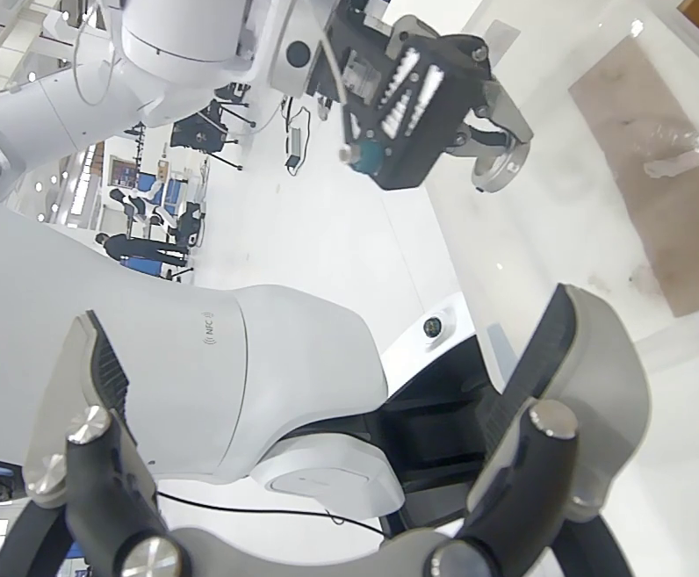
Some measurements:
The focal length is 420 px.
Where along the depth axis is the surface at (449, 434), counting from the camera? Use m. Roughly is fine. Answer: 0.90 metres
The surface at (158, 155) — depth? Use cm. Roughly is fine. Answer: 381 centimetres
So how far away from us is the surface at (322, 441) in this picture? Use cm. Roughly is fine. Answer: 49 centimetres
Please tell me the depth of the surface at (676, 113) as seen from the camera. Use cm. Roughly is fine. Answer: 31 centimetres
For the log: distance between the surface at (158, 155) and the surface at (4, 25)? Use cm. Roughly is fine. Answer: 290 centimetres
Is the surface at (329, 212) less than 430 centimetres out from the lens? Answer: yep
